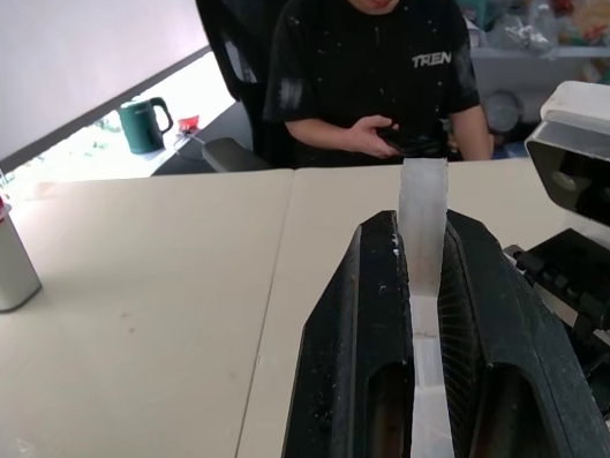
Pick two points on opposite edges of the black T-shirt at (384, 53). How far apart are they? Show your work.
True span ≈ 43.3 cm
Edges: (274, 42), (470, 63)
Apparent span = sqrt((470 - 274)^2 + (63 - 42)^2) = 197 px
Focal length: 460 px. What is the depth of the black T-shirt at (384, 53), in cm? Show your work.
Depth = focal length * true span / apparent span = 460 * 43.3 / 197 = 101.1 cm
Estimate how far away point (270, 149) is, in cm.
113.5
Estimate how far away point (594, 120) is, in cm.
14.3
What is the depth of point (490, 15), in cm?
148.5
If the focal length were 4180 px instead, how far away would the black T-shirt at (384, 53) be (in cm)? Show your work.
Depth = focal length * true span / apparent span = 4180 * 43.3 / 197 = 918.8 cm
